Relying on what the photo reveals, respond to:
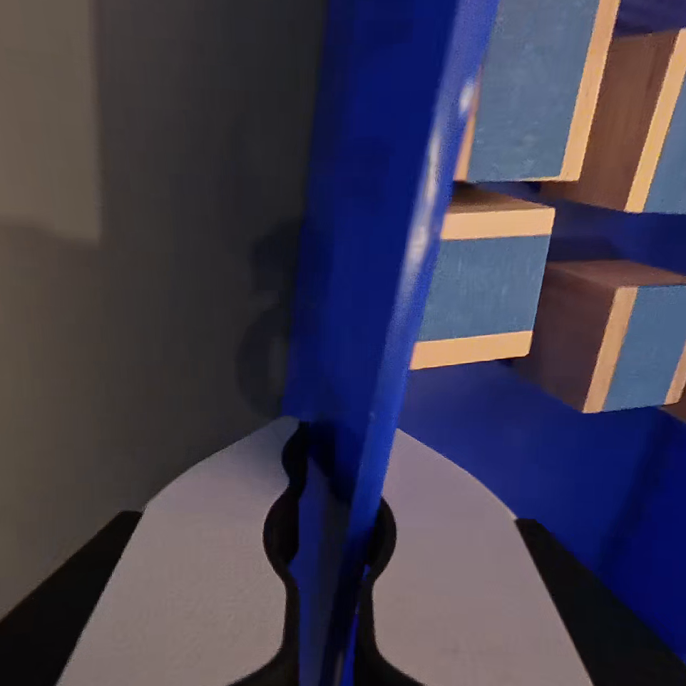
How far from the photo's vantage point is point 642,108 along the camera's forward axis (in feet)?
0.476

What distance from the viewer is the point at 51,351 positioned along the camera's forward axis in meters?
0.163

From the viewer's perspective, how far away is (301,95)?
16.4 centimetres

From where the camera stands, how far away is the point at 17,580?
0.180 meters

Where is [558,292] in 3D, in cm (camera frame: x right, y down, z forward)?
(6.2, -1.2, 17.4)

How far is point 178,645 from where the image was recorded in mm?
66

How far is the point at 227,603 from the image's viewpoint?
0.073 meters

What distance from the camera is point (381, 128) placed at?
9.8cm

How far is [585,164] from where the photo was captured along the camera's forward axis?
0.159 metres

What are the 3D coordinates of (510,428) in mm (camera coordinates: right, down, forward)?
(62, 34, 212)

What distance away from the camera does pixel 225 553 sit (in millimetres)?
82
